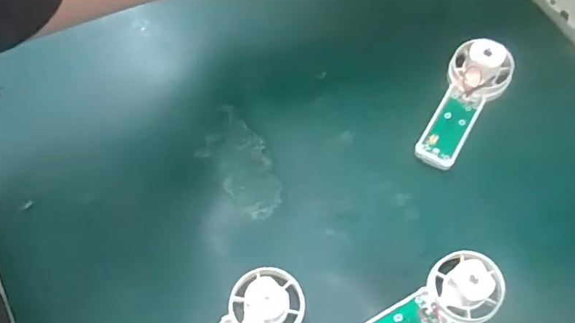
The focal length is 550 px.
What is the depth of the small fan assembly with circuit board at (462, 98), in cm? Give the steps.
Edge pixels: (496, 41), (432, 167)
Physical size: about 8.8 cm
Size in pixels = sqrt((496 - 432)^2 + (167 - 41)^2) = 141 px
Distance from the camera = focal length * physical size / size in pixels = 550 * 8.8 / 141 = 34.3 cm
